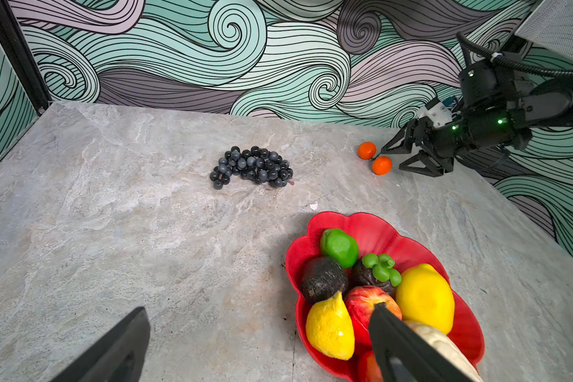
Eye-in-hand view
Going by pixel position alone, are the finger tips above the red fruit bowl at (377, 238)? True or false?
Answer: False.
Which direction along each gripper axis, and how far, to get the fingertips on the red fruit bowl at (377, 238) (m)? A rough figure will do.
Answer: 0.20 m right, 0.16 m down and 0.24 m forward.
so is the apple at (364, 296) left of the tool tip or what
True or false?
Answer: False.
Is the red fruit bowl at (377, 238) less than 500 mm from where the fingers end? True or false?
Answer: True.
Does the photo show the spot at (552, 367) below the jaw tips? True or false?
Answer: True.
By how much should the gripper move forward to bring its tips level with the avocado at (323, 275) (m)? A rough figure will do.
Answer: 0.15 m.
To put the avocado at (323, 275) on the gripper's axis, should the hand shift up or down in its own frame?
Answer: Down.
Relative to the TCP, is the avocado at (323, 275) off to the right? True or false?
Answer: True.
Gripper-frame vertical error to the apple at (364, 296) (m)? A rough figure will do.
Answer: 0.15 m down.
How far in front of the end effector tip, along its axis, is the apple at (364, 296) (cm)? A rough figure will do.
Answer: 13 cm.
